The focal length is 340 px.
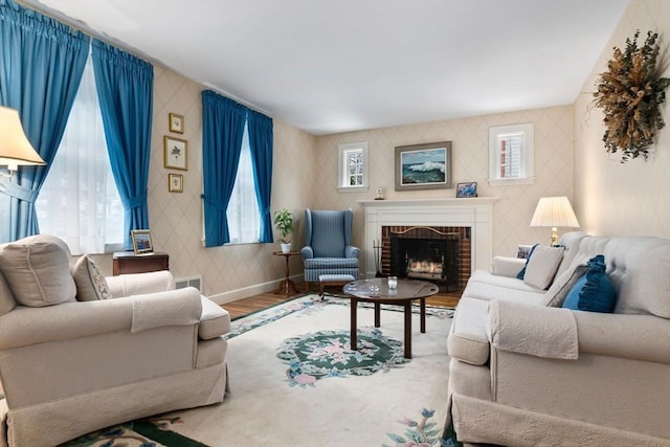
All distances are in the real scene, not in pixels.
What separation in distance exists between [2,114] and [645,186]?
409 cm

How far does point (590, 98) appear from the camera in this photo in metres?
3.72

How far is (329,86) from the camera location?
4.03m

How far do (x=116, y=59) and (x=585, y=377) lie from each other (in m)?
4.09

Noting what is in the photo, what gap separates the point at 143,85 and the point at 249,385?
298cm

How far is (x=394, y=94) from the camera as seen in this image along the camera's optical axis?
4285mm

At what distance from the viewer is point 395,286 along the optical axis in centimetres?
303

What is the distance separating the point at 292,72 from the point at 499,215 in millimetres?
3515

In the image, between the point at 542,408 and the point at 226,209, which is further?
the point at 226,209

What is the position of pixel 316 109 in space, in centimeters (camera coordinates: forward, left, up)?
(485, 26, 162)

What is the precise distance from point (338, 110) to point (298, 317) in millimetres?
2937

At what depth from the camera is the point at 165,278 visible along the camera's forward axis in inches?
99.8

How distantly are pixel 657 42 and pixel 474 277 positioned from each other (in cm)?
223

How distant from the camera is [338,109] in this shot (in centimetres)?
482

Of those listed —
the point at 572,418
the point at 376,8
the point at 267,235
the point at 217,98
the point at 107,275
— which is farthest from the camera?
the point at 267,235

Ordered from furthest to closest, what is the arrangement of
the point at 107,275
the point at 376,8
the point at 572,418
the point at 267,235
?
the point at 267,235
the point at 107,275
the point at 376,8
the point at 572,418

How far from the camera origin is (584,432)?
141 centimetres

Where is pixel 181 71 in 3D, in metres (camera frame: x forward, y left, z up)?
(3.68, 1.66, 1.64)

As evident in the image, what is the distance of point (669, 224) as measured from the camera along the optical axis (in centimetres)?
196

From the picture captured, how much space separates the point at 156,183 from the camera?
11.5 ft

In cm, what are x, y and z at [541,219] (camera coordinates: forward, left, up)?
(397, -241, 5)

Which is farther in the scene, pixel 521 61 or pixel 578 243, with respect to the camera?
pixel 521 61

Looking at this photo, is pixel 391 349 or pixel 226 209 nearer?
pixel 391 349
